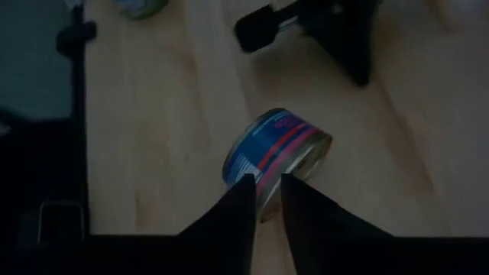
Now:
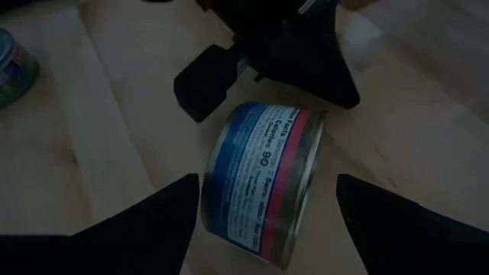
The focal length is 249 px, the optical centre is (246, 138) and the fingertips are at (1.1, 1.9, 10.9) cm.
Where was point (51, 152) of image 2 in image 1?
[178, 57]
